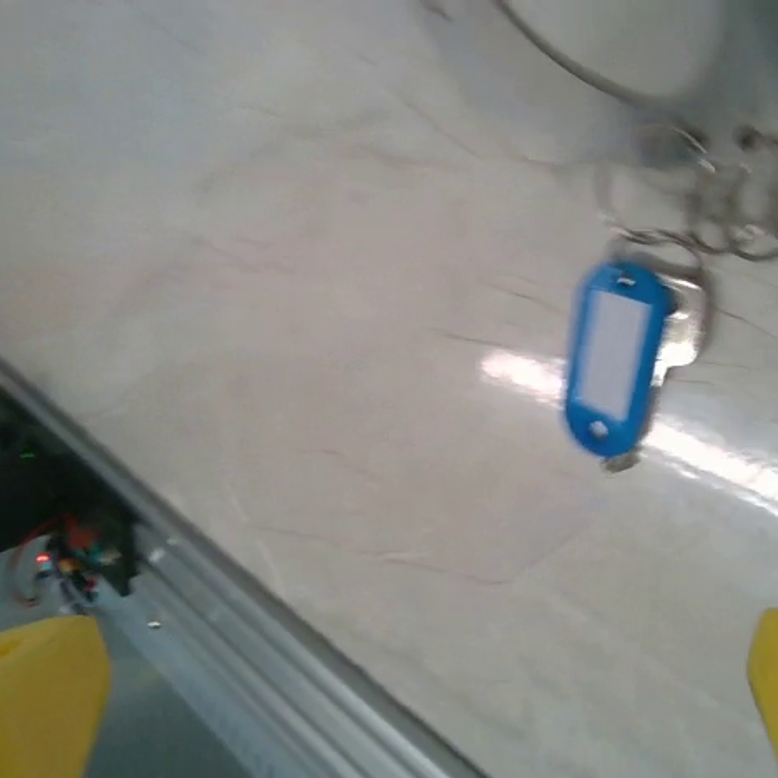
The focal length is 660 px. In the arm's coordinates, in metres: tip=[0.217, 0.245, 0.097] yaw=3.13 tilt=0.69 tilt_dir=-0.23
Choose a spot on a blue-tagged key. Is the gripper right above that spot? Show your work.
Blue-tagged key: at (617, 358)
Going straight down, the gripper lands at: (651, 455)
Offset right in the image ~ -0.010 m
Offset up in the image ~ 0.024 m
Image right, in the arm's axes = (cos(yaw), sin(yaw)) = (cos(3.13), sin(3.13)) = (-1.000, 0.012)
Image up, in the arm's axes = (-sin(yaw), cos(yaw)) = (-0.012, -1.000)
Move = offset right * image right + offset up * image up = -0.010 * (-1.000, 0.012) + 0.024 * (-0.012, -1.000) = (0.010, -0.024) m
Goal = tip + move = (0.217, 0.245) + (0.010, -0.024) = (0.227, 0.221) m
Distance to move = sqrt(0.010**2 + (-0.024)**2) = 0.026 m
Lined up (within 0.02 m)? 0.026 >= 0.02, so no
